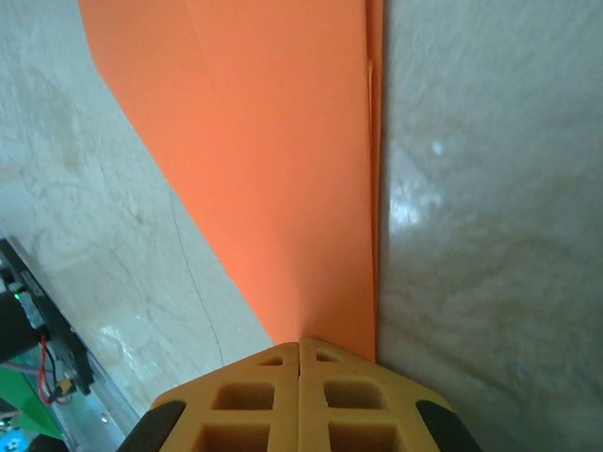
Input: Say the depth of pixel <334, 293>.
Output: About 77 millimeters.
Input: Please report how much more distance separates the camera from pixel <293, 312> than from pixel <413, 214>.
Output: About 29 millimeters.
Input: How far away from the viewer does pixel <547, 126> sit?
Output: About 44 millimeters.
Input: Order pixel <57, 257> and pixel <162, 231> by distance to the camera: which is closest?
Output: Pixel <162, 231>.
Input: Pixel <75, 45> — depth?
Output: About 122 millimeters.
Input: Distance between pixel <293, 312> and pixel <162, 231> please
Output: About 61 millimeters.
